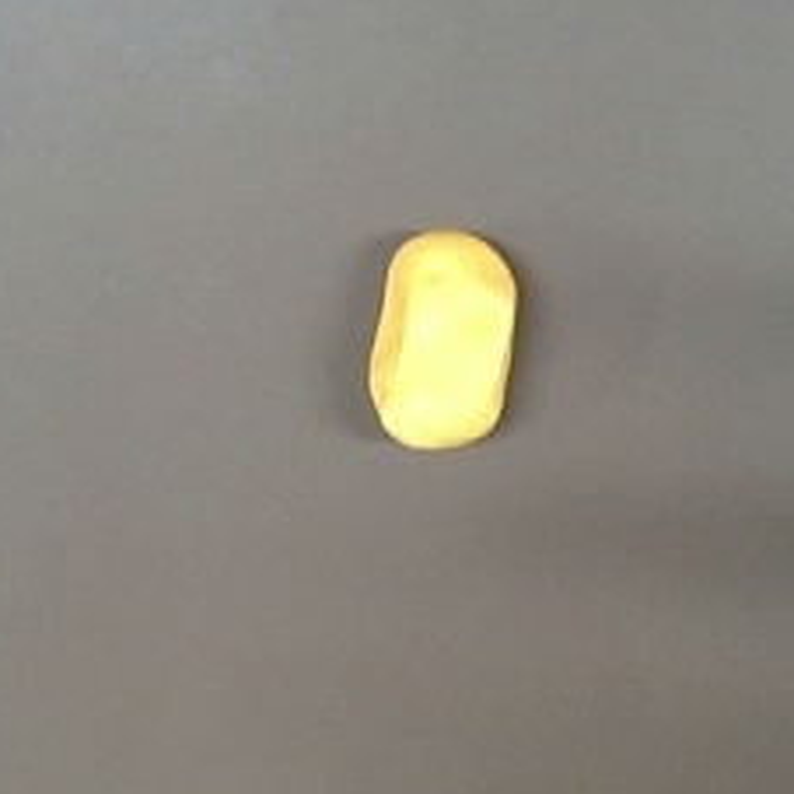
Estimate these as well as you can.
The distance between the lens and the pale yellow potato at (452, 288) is 54.9 cm.
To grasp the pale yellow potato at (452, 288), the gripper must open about 5.5 cm.
